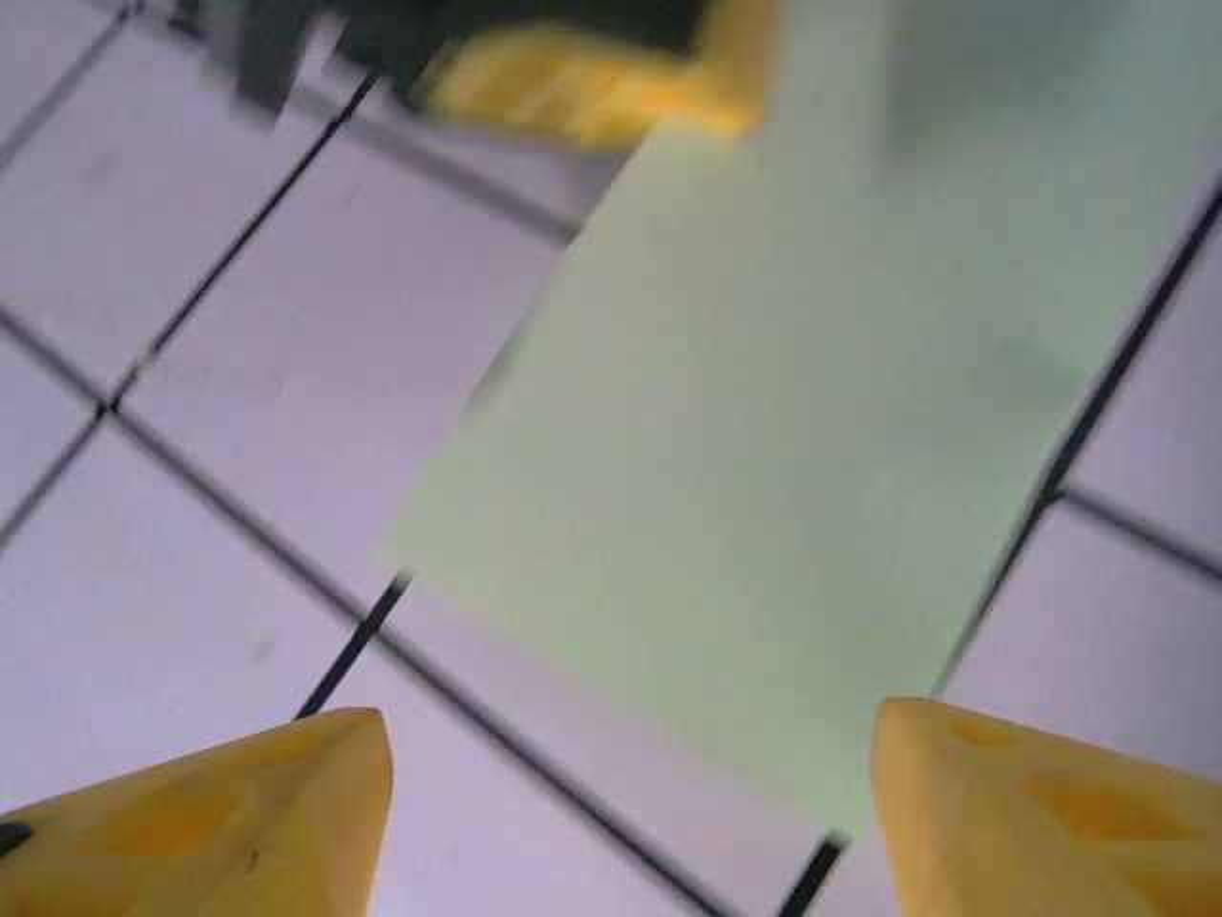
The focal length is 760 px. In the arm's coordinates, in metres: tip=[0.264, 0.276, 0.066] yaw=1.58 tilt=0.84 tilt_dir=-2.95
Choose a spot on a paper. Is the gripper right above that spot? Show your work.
Paper: pixel (802, 440)
Going straight down, the gripper lands at: (682, 745)
Gap right in the image ≈ 0.029 m
Gap up in the image ≈ 0.058 m
Image right, in the arm's axes = (cos(yaw), sin(yaw)) = (cos(1.58), sin(1.58)) = (-0.009, 1.000)
Image up, in the arm's axes = (-sin(yaw), cos(yaw)) = (-1.000, -0.009)
Move = gap right × image right + gap up × image up = 0.029 × (-0.009, 1.000) + 0.058 × (-1.000, -0.009) = (-0.058, 0.028) m
New position = tip + move = (0.264, 0.276) + (-0.058, 0.028) = (0.206, 0.304) m
Length of the move = √((-0.058)² + 0.028²) = 0.064 m
Lined up (within 0.02 m)? 0.064 ≥ 0.02, so no
